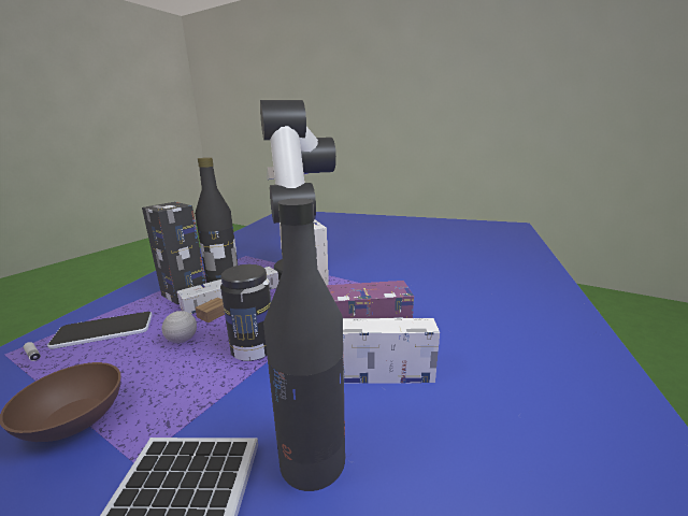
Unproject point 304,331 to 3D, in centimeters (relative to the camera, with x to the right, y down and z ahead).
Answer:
(-3.4, 6.4, 30.2)

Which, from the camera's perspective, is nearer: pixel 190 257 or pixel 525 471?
pixel 525 471

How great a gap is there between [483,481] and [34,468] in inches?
19.87

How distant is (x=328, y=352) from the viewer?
315 mm

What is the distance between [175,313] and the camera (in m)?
0.61

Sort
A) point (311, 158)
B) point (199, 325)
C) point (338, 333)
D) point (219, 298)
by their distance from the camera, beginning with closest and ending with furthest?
1. point (338, 333)
2. point (199, 325)
3. point (219, 298)
4. point (311, 158)

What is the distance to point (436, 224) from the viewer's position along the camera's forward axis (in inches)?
53.05

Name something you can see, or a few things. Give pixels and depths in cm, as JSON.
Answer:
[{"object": "phone", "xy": [100, 329], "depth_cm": 65.4}, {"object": "box", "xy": [390, 350], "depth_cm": 49.8}, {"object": "jar", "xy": [245, 310], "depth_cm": 53.1}, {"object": "bottle", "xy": [214, 225], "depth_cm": 75.0}]

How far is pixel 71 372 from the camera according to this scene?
495 mm

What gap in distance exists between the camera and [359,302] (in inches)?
22.93

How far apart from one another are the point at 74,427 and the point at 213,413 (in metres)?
0.15

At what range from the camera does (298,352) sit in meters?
0.30

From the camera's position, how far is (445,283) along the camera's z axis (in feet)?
2.77

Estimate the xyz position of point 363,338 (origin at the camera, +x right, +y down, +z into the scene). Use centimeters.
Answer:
(2.8, 11.3, 49.1)

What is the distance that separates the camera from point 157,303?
765mm

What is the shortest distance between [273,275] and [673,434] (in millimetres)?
713

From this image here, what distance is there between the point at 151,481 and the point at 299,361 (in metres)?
0.22

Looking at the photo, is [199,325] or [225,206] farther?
[225,206]
